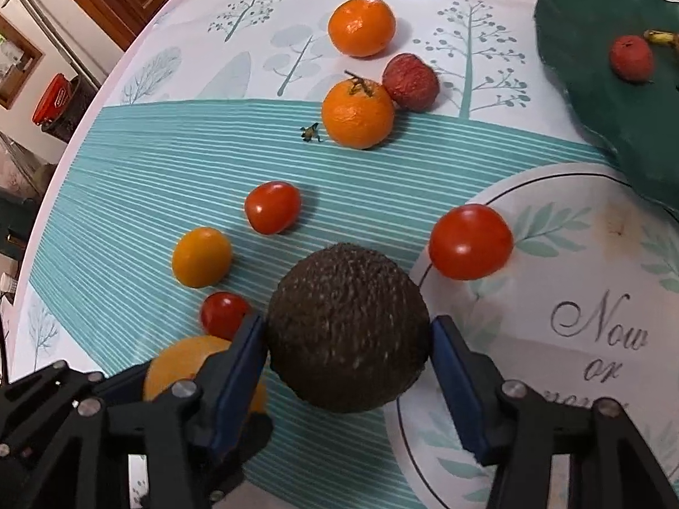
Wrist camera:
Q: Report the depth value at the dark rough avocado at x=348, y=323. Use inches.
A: 4 inches
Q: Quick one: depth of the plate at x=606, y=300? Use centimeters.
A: 13 centimeters
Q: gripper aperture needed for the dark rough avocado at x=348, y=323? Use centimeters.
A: 6 centimeters
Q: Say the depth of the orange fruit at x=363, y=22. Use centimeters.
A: 19 centimeters
